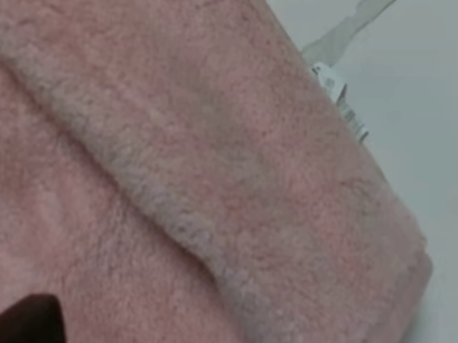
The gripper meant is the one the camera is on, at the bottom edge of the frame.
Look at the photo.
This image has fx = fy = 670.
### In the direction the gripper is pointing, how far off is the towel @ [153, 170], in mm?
Around 34 mm.

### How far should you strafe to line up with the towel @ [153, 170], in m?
0.036 m left.

